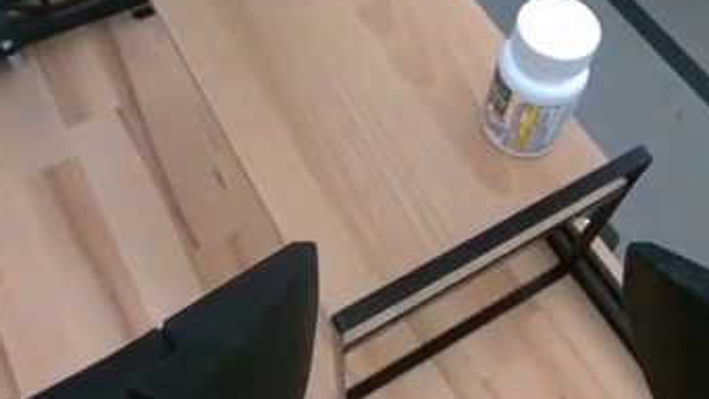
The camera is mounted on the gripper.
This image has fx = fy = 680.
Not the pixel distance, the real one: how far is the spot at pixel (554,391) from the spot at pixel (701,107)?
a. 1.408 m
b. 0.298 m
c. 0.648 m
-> a. 1.408 m
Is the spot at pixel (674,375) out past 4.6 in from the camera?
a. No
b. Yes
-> a. No
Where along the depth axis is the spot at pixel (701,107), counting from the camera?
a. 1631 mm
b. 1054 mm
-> a. 1631 mm
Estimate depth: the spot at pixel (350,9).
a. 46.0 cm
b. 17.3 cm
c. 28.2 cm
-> a. 46.0 cm
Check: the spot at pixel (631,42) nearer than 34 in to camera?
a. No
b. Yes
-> a. No
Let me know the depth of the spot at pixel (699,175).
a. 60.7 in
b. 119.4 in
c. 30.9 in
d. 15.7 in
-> a. 60.7 in
